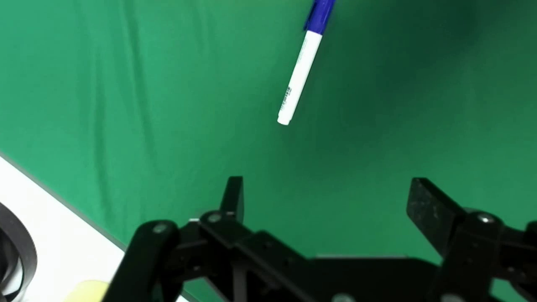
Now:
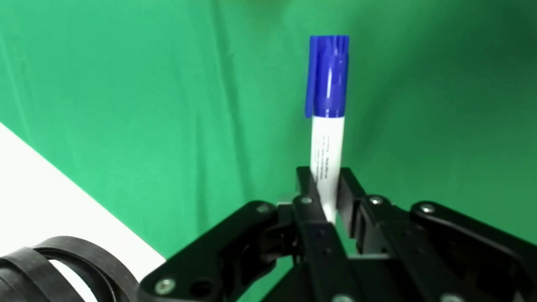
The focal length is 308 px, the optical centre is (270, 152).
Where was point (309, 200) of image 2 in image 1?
on the gripper
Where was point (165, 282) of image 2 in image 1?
on the gripper
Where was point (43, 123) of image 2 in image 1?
out of view
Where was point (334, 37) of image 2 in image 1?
out of view
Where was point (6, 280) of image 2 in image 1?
out of view
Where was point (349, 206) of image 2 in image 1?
on the gripper
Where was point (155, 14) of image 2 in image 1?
out of view
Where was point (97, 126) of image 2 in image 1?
out of view
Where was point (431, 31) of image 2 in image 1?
out of view
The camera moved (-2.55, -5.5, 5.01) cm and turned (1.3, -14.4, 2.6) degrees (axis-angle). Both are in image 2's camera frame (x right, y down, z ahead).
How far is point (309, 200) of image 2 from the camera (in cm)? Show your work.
Same point in image 1: it moves with the camera, so can't triangulate
Depth by eye ≈ 12.7 cm
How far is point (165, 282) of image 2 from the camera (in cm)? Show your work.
Same point in image 1: it moves with the camera, so can't triangulate
Depth by eye ≈ 8.4 cm
